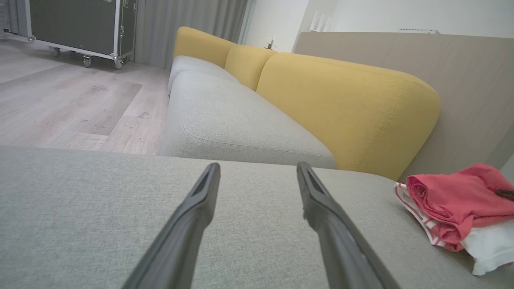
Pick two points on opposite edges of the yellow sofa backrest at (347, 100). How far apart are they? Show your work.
True size ≈ 42.4 cm
Edges: (336, 162), (355, 63)
Apparent size = √((355 − 336)² + (162 − 63)²) = 101 px
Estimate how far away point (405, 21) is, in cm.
112.6
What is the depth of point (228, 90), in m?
1.02
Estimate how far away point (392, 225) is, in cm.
30.4
